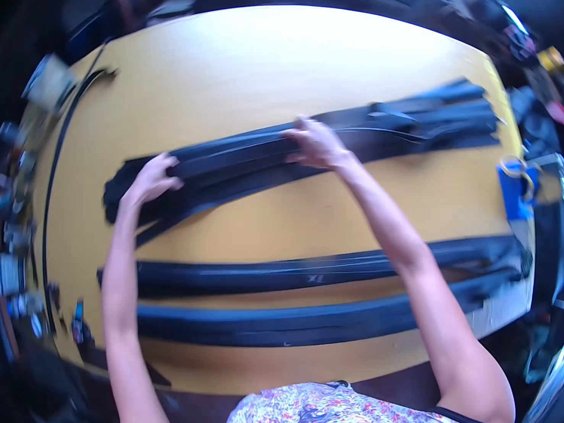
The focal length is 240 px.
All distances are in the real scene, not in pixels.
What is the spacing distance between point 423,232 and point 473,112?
49.5cm

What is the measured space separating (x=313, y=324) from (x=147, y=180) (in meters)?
0.450

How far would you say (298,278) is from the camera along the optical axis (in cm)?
50.8

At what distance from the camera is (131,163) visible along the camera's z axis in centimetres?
52.5

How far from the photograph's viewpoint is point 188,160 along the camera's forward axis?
490mm

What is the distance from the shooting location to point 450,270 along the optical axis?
1.637 ft

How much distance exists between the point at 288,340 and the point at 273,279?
0.158m

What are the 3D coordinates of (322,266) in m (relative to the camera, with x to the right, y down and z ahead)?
(0.088, 0.121, 0.502)

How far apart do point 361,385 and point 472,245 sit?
110.1 centimetres

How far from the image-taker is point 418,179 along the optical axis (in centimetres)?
55.3

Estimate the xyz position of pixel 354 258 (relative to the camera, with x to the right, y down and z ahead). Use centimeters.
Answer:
(15.8, 10.4, 49.2)

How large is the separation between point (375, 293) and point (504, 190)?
604 millimetres

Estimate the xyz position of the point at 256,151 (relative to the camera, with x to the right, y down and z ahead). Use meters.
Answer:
(-0.057, -0.130, 0.499)

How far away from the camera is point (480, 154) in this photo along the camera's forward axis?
0.547 metres

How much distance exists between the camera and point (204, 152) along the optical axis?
491mm

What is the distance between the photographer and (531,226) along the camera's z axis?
54.2cm

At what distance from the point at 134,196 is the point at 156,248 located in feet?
0.605

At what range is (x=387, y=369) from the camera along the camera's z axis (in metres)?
0.519
